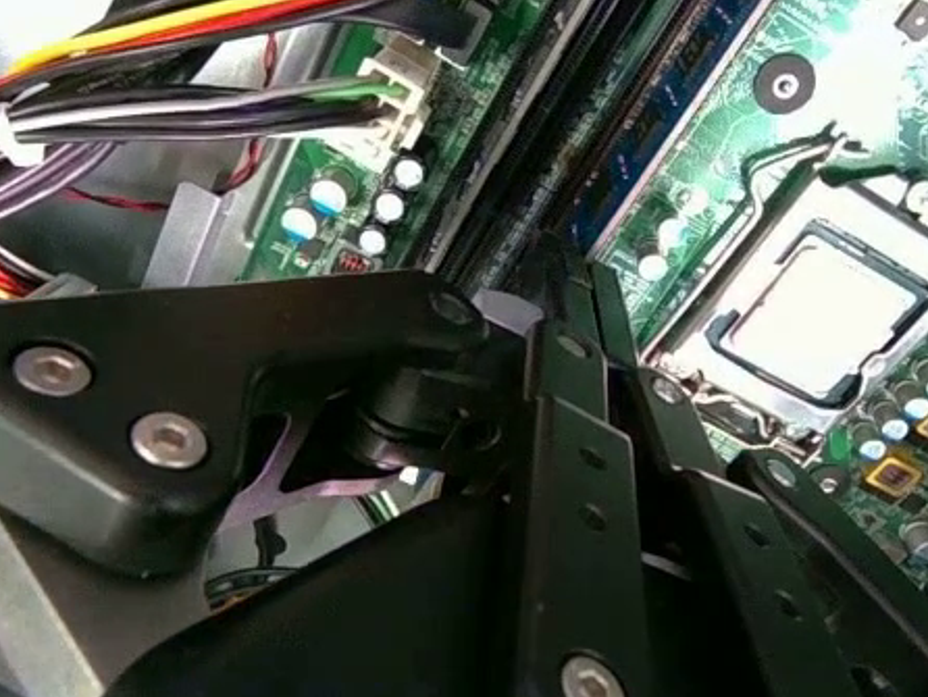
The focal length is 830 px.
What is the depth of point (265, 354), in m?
0.09
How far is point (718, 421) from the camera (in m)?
0.20
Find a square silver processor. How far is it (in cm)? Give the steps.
Location: (833, 288)
Endpoints: (728, 396), (898, 209)
Apparent size = √((898 - 728)² + (396 - 209)²) = 253 px
Actual size ≈ 5.6 cm
Depth = focal length × actual size / apparent size = 830 × 5.6 / 253 = 18.4 cm
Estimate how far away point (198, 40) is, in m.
0.12
